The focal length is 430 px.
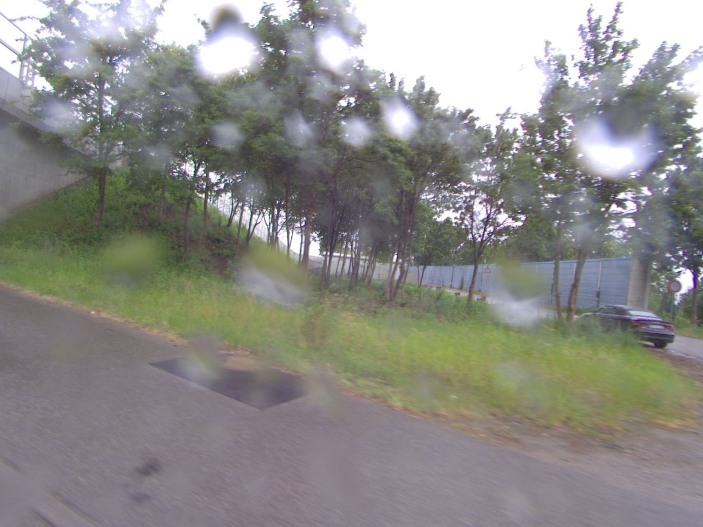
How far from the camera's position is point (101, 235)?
19445 millimetres

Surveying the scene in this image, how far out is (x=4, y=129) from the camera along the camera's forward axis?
66.2 feet

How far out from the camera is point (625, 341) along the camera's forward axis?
1281cm

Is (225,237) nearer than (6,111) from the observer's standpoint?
No

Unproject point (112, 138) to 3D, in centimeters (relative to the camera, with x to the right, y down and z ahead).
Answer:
(-921, -463, 1662)

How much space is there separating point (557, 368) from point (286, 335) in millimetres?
4381

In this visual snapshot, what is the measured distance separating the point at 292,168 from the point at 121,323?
4912mm

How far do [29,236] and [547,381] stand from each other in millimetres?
20659

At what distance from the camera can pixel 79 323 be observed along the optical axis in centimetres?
700

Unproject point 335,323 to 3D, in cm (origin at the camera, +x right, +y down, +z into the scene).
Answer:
(-27, 99, 746)

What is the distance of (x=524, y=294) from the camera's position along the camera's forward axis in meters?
48.8

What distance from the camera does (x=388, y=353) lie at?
6.86 meters

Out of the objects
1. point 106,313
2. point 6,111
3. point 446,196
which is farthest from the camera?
point 446,196

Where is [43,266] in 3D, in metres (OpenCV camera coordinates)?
(-8.98, 0.08, 12.45)

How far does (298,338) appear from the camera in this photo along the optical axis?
7.21m

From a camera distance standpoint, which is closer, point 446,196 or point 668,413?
point 668,413

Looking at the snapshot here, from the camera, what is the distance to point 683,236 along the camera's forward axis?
24868 mm

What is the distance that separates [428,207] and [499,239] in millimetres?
5140

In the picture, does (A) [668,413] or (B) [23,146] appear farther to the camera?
(B) [23,146]

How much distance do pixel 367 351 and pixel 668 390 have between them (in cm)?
482

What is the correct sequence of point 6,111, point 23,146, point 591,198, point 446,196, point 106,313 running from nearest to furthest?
point 106,313
point 591,198
point 6,111
point 23,146
point 446,196

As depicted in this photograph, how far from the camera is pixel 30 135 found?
71.4ft

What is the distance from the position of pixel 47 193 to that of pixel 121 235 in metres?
6.65
